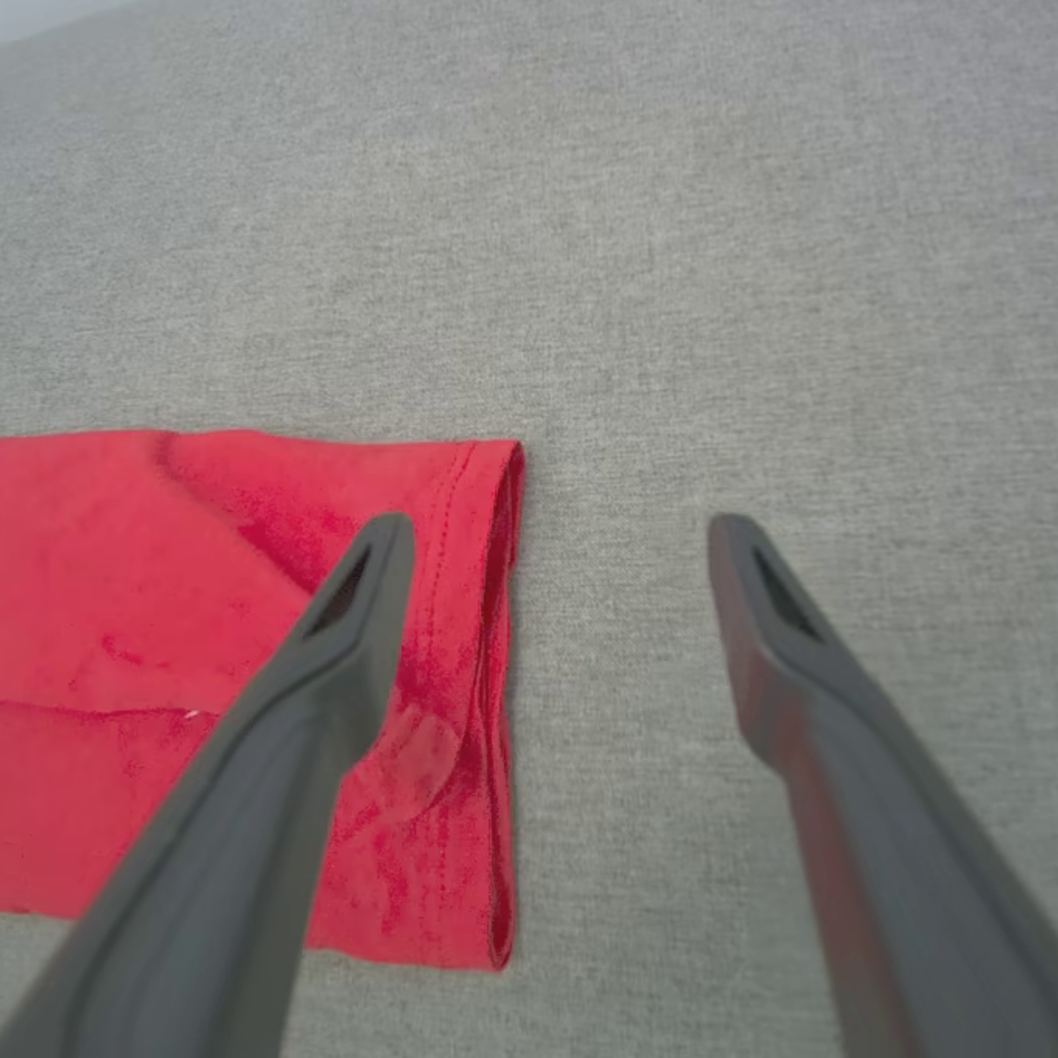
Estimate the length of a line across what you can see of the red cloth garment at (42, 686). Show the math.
Physical span ≈ 14.5 cm
Opposite edges: (34, 911), (53, 436)
Span in the image = √((53 − 34)² + (911 − 436)²) = 475 px
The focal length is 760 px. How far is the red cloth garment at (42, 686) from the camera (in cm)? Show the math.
Depth = focal length × physical span ÷ span in the image = 760 × 14.5 ÷ 475 = 23.2 cm
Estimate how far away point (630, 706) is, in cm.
19.3
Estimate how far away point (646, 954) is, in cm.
17.7
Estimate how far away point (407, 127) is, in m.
0.285
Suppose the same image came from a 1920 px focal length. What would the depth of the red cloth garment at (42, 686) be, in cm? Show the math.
Depth = focal length × physical span ÷ span in the image = 1920 × 14.5 ÷ 475 = 58.6 cm
